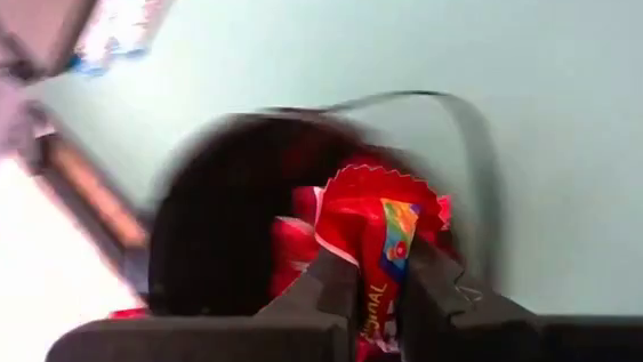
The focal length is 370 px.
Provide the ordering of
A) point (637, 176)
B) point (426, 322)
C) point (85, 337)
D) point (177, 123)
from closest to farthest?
point (85, 337) < point (426, 322) < point (637, 176) < point (177, 123)

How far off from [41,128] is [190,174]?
13.18 inches

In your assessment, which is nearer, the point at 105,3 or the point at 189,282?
the point at 189,282

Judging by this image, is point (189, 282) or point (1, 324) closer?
point (189, 282)

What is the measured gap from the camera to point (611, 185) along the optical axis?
9.06 inches

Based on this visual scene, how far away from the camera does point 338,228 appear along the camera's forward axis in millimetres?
86

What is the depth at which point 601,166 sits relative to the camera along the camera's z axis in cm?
23.2

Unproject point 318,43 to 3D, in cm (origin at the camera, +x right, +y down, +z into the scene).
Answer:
(-0.3, -11.3, 30.4)

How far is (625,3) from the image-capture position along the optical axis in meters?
0.224

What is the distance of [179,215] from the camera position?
0.698 feet

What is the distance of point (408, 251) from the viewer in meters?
0.082

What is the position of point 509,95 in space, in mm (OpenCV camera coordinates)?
(132, -60, 251)

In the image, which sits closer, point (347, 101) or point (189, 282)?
point (189, 282)

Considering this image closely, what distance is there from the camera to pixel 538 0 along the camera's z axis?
0.794 feet

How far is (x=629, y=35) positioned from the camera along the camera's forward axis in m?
0.224

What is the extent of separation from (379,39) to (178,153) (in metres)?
0.213

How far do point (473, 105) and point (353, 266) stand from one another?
222 mm

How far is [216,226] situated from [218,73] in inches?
6.67

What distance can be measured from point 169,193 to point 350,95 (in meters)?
0.158

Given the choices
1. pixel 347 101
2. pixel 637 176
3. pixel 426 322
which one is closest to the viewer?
pixel 426 322

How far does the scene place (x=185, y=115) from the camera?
356mm

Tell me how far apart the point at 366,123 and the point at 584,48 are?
156 mm

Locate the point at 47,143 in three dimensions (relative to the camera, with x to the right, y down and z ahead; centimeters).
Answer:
(-30.6, -4.2, 42.4)
